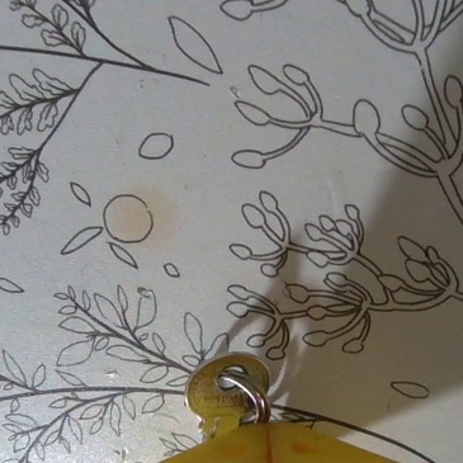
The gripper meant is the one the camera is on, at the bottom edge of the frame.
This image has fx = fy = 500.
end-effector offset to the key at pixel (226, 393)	1 cm to the left, 1 cm up and 0 cm forward
